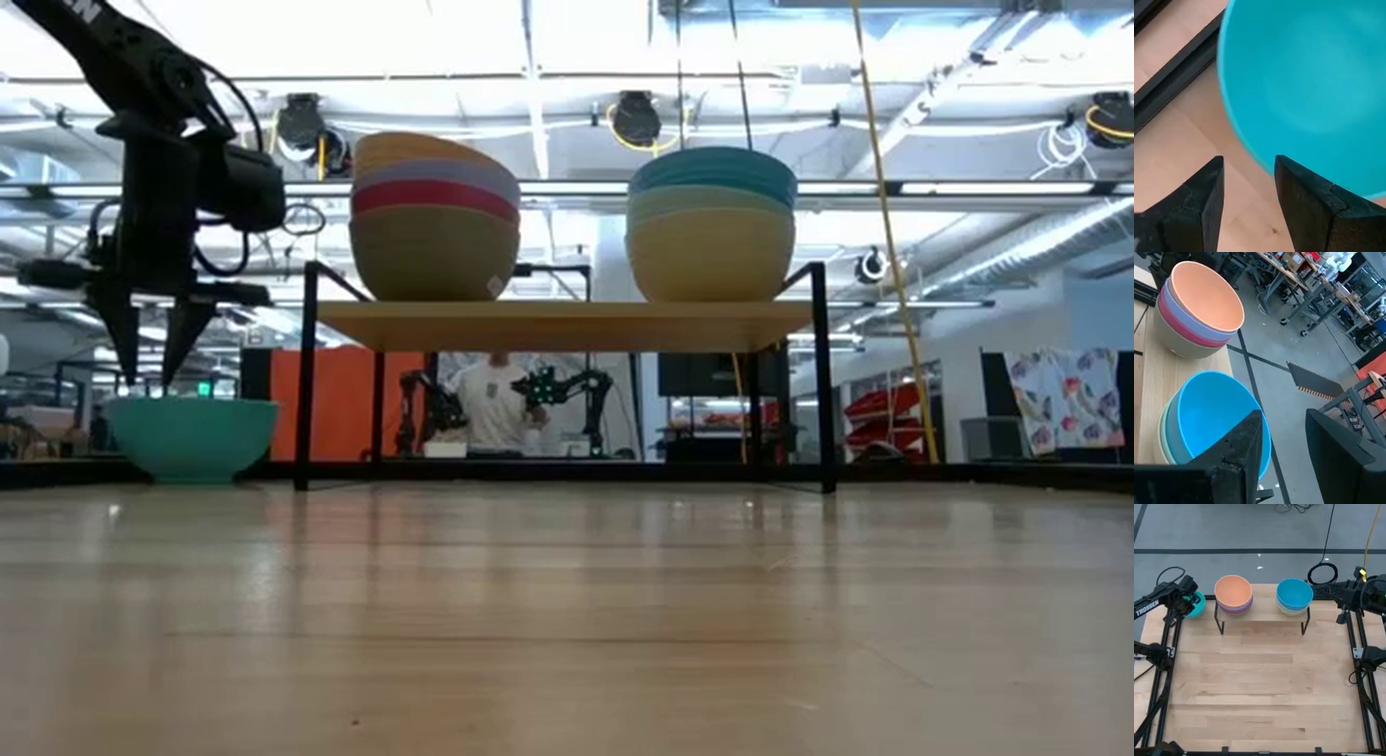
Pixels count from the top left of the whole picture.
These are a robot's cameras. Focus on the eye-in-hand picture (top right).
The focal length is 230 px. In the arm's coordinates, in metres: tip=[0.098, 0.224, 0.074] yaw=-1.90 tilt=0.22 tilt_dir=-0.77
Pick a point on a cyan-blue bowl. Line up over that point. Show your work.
Cyan-blue bowl: pixel (1340, 91)
Where the gripper would land: (1232, 135)
Gap right in the picture: about 0.084 m
Gap up in the picture: about 0.037 m
Picture right, in the arm's axes = (cos(yaw), sin(yaw)) = (cos(-1.90), sin(-1.90)) = (-0.323, -0.946)
Picture up, in the arm's axes = (-sin(yaw), cos(yaw)) = (0.946, -0.323)
Move = gap right * picture right + gap up * picture up = 0.084 * (-0.323, -0.946) + 0.037 * (0.946, -0.323) = (0.008, -0.091) m
New position = tip + move = (0.098, 0.224) + (0.008, -0.091) = (0.106, 0.133) m
Distance to move = sqrt(0.008^2 + (-0.091)^2) = 0.091 m
Lined up to begin with (within 0.02 m)? 0.091 >= 0.02, so no
